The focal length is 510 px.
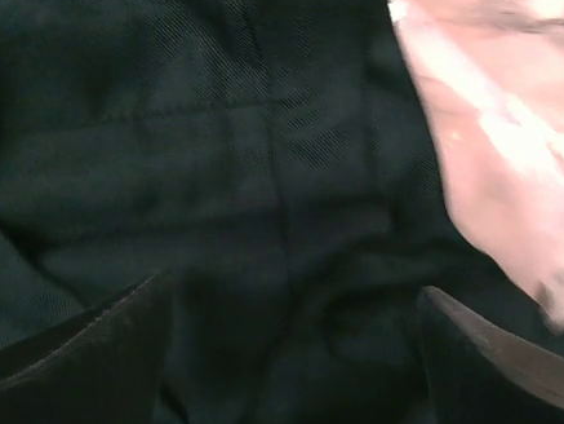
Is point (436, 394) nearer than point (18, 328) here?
Yes

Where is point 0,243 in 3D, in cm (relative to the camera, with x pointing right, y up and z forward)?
(-9.4, -1.1, 17.3)

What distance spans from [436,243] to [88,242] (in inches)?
4.96

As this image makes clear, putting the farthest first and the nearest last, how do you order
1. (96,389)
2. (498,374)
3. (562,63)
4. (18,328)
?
(562,63), (18,328), (96,389), (498,374)

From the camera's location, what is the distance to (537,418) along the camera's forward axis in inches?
2.53

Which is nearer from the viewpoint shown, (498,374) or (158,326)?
(498,374)

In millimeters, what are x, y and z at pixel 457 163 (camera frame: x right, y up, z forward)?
(71, 20, 203)

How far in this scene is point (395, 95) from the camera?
18.5cm

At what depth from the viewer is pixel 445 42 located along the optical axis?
0.198 meters

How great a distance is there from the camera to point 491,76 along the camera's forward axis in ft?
0.648

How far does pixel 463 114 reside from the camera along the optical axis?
0.201 m

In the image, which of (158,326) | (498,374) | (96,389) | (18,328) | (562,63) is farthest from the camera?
(562,63)

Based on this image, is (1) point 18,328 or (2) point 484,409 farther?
(1) point 18,328

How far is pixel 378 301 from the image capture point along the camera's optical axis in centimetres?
18.6

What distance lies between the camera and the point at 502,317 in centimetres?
18.0

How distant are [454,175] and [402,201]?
1.29 inches

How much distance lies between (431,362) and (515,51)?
0.134 metres

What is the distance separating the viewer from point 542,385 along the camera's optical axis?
73mm

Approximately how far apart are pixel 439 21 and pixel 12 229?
17.4 centimetres

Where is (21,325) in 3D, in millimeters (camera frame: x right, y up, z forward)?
(-88, -38, 173)

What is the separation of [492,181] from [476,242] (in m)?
0.026

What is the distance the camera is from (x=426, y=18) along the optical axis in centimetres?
19.8

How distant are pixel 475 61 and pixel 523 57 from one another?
0.061ft
